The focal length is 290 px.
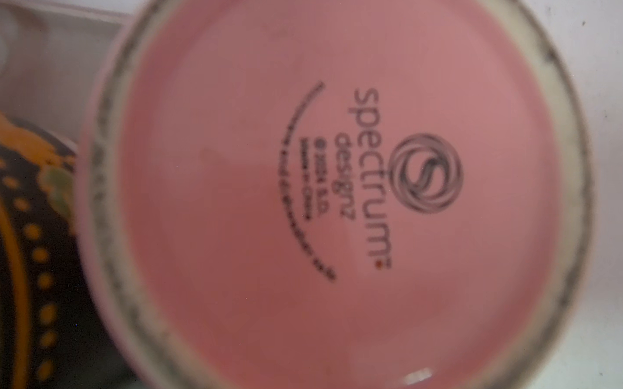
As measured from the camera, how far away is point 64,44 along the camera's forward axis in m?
0.16

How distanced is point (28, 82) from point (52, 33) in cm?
2.7

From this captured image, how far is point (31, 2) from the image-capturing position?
0.545 ft

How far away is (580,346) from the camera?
6.37 inches

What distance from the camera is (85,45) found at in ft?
0.53

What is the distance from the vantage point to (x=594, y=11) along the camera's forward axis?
0.611ft

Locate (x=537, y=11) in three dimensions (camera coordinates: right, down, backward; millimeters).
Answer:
(151, -114, -184)

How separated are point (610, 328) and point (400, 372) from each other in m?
0.21

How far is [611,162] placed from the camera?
17.5cm

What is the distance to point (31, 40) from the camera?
0.16m

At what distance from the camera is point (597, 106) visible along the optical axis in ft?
0.59

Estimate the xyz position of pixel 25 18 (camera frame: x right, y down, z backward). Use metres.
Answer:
(-0.150, -0.087, -0.161)

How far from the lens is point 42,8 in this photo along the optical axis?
163mm

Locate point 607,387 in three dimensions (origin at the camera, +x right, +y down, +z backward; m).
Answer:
(0.169, 0.103, -0.160)
